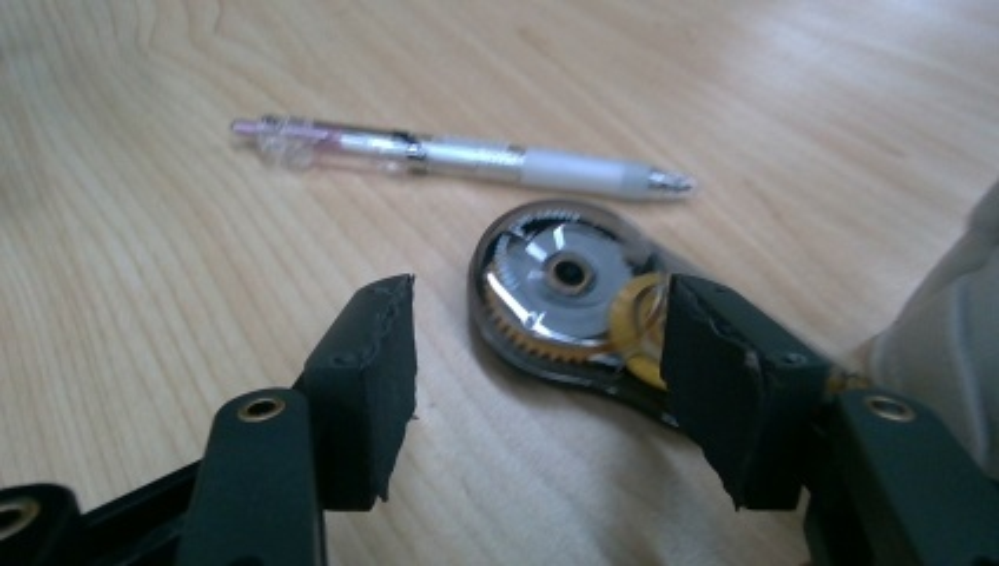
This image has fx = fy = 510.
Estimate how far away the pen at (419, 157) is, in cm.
16.2
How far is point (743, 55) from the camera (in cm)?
21.4
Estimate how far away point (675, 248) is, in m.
0.149
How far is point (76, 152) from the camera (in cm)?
16.6
